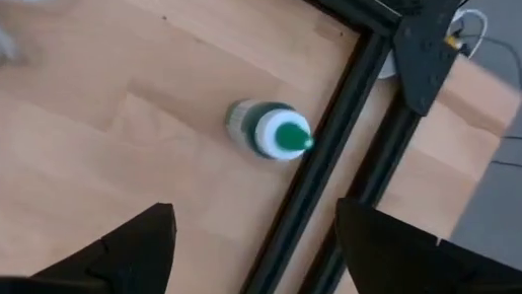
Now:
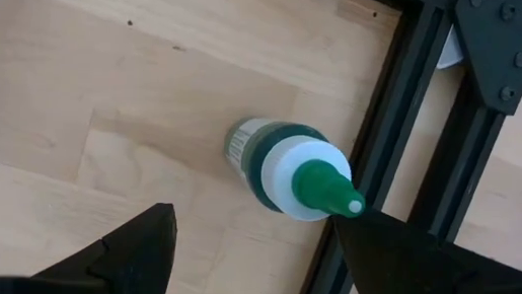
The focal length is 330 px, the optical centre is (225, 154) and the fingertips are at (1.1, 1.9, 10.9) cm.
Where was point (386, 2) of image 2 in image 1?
[350, 26]
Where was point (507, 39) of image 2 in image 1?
[425, 63]
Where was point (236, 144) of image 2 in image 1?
[236, 115]
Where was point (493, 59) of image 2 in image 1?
[415, 76]
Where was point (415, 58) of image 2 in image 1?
[364, 69]
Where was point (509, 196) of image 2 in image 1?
[420, 176]
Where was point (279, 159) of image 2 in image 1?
[269, 120]
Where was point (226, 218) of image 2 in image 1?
[219, 170]
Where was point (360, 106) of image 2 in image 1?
[324, 99]
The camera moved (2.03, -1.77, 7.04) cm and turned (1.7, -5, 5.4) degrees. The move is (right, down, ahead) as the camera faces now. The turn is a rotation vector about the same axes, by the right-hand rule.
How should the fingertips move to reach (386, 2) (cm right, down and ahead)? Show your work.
Same point in image 1: (350, 26)
Lens distortion: small
Corrected for the turn = (350, 26) rotated by (-1.7, 5, -5.4) degrees = (370, 20)
Shift in y = 20 - 2 = 18 px
Pixels from centre = 20 - 154 = -134 px
Depth = (focal length * move down - pixels from centre * move ahead) / shift = (330 * (-1.77) - (-134) * 7.04) / 18 = (-584.1 - (-943.36)) / 18 = 359.26 / 18 = 20.0 cm
Right of the camera ≈ 9.8 cm
Down from the camera ≈ -9.3 cm
From the fingertips = (right, down, depth) - fingertips = (9.8, -9.3, 20.0) - (1.1, 1.9, 10.9) = (8.7, -11.2, 9.1) cm
Between the fingers? no
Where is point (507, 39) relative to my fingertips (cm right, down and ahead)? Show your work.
Same point in image 1: (425, 63)
Lens distortion: small
Corrected for the turn = (425, 63) rotated by (-1.7, 5, -5.4) degrees = (455, 48)
Shift in x = 455 - 507 = -52 px
Pixels from centre = 455 - 225 = 230 px
Depth = (focal length * move right - pixels from centre * move ahead) / shift = (330 * 2.03 - 230 * 7.04) / (-52) = (669.9 - 1619.2) / (-52) = -949.3 / (-52) = 18.3 cm
Right of the camera ≈ 15.8 cm
Down from the camera ≈ -6.5 cm
From the fingertips = (right, down, depth) - fingertips = (15.8, -6.5, 18.3) - (1.1, 1.9, 10.9) = (14.7, -8.4, 7.4) cm
Between the fingers? no
